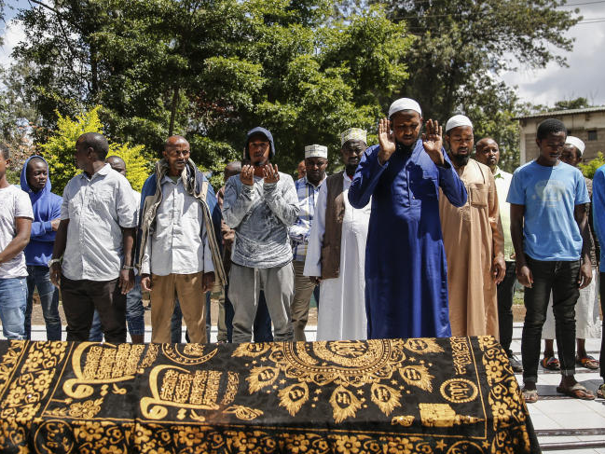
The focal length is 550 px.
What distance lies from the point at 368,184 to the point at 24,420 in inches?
80.7

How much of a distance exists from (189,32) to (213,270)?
11.4 m

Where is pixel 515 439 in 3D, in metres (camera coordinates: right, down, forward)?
(0.71, 0.72, 1.85)

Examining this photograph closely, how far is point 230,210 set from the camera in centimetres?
429

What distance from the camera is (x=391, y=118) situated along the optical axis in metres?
3.24

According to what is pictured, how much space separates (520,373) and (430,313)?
91.6 inches

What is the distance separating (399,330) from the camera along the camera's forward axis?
3122 mm

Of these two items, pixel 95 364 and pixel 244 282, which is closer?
pixel 95 364

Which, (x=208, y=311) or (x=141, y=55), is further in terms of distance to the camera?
(x=141, y=55)

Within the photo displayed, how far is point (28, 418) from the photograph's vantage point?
1906 millimetres

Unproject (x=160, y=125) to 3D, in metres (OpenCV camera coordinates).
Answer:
(-3.80, -2.72, 14.80)

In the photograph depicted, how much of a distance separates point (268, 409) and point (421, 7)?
23.8 meters

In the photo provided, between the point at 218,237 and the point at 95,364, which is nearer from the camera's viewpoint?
the point at 95,364

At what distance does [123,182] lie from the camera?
4.30 metres

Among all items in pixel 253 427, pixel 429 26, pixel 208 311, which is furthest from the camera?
pixel 429 26

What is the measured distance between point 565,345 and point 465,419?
2.80m

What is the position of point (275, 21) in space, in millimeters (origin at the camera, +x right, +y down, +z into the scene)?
(-815, -6133, 16641)

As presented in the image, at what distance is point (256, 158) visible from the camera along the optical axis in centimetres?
429

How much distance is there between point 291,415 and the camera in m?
1.90

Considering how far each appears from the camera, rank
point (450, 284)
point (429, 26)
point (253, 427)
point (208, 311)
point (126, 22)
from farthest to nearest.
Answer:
point (429, 26) → point (126, 22) → point (208, 311) → point (450, 284) → point (253, 427)

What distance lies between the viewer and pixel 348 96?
15.2 m

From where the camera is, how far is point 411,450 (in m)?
1.84

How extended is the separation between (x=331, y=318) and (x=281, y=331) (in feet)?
1.35
